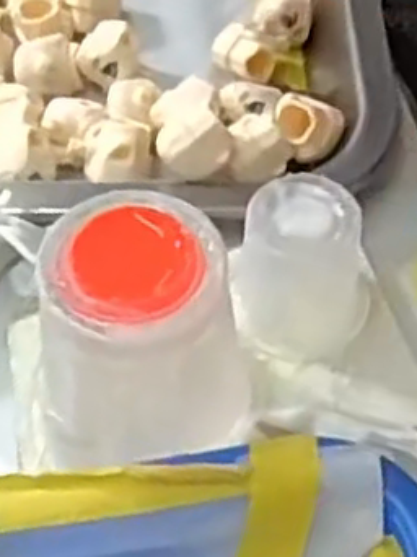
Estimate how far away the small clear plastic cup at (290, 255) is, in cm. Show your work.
Endpoints: (298, 173), (298, 360)
True size: about 4.9 cm
Size in pixels = 360 - 173 = 187 px
Focal length: about 1020 px
Depth = focal length * true size / size in pixels = 1020 * 4.9 / 187 = 26.7 cm
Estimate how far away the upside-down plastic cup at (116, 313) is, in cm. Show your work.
Endpoints: (130, 190), (130, 463)
True size: about 6.2 cm
Size in pixels = 463 - 190 = 273 px
Depth = focal length * true size / size in pixels = 1020 * 6.2 / 273 = 23.2 cm
